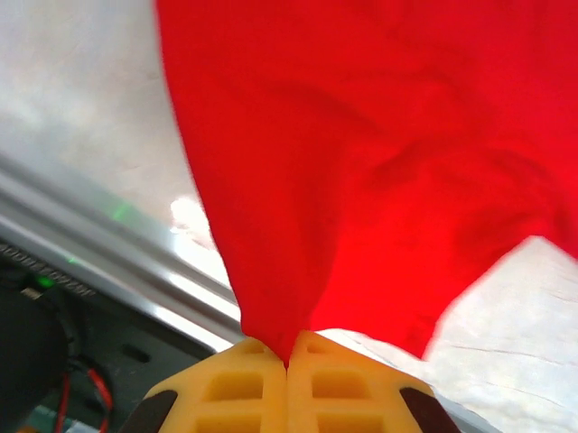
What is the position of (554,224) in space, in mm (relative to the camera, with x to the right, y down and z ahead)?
(131, 3, 169)

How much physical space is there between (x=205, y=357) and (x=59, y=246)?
92mm

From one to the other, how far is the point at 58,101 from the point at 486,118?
0.185 m

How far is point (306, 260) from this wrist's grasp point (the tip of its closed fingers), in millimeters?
75

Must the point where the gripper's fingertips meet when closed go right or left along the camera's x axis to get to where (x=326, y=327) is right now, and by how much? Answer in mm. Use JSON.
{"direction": "right", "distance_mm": 21}

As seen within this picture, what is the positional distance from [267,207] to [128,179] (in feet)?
0.214

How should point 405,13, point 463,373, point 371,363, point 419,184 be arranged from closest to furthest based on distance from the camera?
point 371,363 → point 405,13 → point 419,184 → point 463,373

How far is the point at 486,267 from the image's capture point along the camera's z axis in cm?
17.8

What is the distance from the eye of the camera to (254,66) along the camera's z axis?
0.141m

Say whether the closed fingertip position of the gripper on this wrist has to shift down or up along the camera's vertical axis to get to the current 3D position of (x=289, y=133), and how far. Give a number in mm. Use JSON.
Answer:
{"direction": "up", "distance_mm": 71}

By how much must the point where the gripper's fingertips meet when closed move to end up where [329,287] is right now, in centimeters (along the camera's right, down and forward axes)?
(2.1, -0.1, 8.1)

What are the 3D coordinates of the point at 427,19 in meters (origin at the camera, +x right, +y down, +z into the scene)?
(0.057, -0.079, 0.139)

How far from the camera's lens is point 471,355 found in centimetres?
19.8

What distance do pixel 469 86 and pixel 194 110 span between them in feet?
0.379

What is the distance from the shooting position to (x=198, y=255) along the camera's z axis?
0.574 ft

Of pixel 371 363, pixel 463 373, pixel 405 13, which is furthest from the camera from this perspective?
pixel 463 373

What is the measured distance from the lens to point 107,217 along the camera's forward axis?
0.170 meters

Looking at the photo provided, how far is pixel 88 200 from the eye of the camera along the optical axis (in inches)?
6.49

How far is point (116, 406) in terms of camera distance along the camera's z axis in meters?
0.193

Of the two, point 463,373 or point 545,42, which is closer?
point 545,42

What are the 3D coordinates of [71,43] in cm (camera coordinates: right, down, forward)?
(-8.7, -7.2, 14.4)

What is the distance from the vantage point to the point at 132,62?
0.484 ft

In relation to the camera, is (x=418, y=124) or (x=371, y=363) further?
(x=418, y=124)

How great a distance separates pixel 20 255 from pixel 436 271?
203mm

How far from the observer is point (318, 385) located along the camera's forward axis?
0.070 meters

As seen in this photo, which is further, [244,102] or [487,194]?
[487,194]
